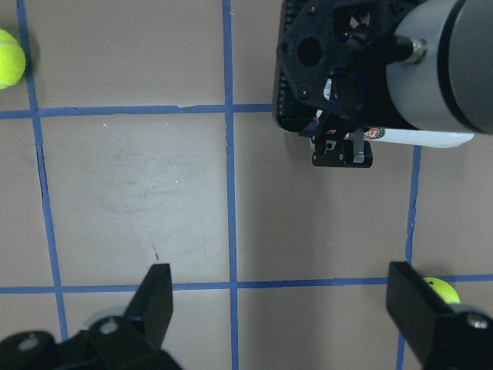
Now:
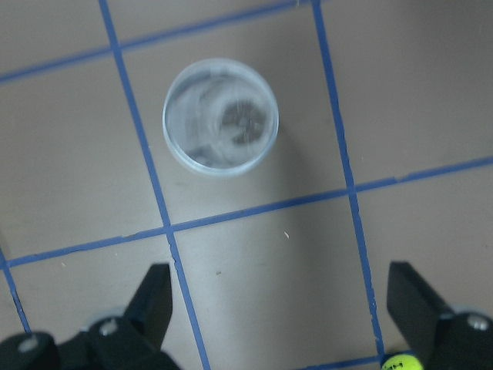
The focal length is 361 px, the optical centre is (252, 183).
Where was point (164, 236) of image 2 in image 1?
[223, 115]
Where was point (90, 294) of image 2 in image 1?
[127, 163]
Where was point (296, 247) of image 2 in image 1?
hidden
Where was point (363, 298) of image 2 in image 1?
[404, 218]
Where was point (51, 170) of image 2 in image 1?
[116, 15]
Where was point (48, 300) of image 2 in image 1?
[77, 162]
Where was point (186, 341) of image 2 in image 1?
[218, 233]
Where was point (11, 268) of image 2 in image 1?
[42, 118]
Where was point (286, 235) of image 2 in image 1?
hidden
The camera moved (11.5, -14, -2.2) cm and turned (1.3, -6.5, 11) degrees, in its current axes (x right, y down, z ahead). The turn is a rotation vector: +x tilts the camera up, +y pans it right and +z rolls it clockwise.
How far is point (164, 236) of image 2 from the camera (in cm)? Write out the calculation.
Match in image 1: (223, 115)
Lens distortion: small
Without the rotation = (223, 115) rotated by (-1.3, 6.5, -11) degrees = (252, 127)
Parallax in y = 127 - 236 = -109 px
Pixels from centre = 127 - 183 = -56 px
Depth = (focal length * move down - pixels from centre * move ahead) / parallax = (361 * (-14) - (-56) * (-2.2)) / (-109) = (-5054 - 123.2) / (-109) = -5177.2 / (-109) = 47.5 cm
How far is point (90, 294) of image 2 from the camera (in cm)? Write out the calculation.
Match in image 1: (127, 163)
Lens distortion: small
Without the rotation = (127, 163) rotated by (-1.3, 6.5, -11) degrees = (170, 191)
Parallax in y = 191 - 294 = -103 px
Pixels from centre = 191 - 183 = 8 px
Depth = (focal length * move down - pixels from centre * move ahead) / parallax = (361 * (-14) - 8 * (-2.2)) / (-103) = (-5054 - (-17.6)) / (-103) = -5036.4 / (-103) = 48.9 cm
